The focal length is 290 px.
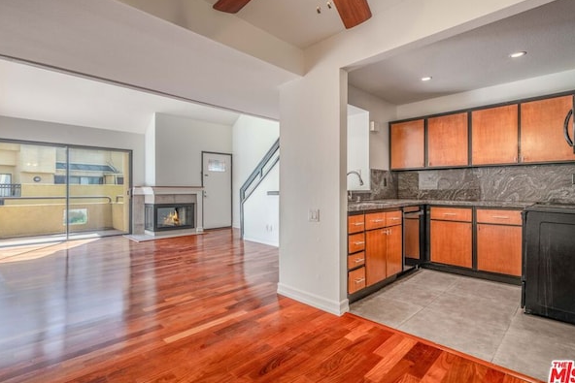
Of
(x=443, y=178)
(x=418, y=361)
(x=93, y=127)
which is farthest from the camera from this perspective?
(x=93, y=127)

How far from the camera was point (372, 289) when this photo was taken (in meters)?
3.15

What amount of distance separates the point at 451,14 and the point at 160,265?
172 inches

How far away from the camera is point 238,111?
13.4ft

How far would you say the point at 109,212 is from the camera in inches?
273

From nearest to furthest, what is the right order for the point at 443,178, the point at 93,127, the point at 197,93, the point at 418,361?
1. the point at 418,361
2. the point at 197,93
3. the point at 443,178
4. the point at 93,127

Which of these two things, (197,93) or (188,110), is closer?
(197,93)

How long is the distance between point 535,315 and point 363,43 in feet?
9.05

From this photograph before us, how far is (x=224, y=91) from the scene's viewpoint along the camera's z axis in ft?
10.6

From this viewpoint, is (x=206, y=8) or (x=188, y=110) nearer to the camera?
(x=206, y=8)

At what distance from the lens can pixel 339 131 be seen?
2621 mm

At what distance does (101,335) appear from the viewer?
226 cm

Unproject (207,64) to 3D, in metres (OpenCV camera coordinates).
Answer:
(-0.70, -1.12, 2.54)

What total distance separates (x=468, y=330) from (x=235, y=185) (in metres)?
6.65

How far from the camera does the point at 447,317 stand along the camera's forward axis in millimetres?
2534

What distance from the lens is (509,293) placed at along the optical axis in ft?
10.2

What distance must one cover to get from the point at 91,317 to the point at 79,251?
3.26 meters

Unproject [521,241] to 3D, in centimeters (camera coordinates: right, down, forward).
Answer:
(259, 56, 329)

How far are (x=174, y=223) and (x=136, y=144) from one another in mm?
2124

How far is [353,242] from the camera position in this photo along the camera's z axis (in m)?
2.81

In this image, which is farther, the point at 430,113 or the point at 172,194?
the point at 172,194

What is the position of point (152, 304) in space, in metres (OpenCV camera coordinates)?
(-1.31, 1.09, 2.83)

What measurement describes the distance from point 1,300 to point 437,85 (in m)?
5.52
